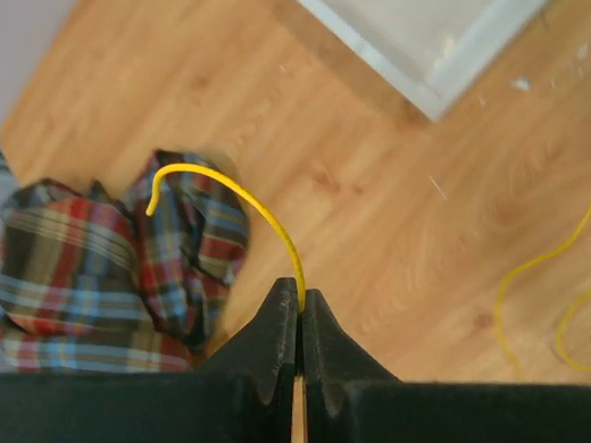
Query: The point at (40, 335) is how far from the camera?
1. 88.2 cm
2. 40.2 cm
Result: 2
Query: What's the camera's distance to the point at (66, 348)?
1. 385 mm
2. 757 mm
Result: 1
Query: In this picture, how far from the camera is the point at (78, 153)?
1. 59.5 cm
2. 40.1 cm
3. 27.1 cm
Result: 1
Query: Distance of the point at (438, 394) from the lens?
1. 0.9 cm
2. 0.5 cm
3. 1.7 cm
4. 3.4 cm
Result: 4
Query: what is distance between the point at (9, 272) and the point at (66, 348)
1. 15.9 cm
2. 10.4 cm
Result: 2
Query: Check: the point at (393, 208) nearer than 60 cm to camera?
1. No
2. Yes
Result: 2
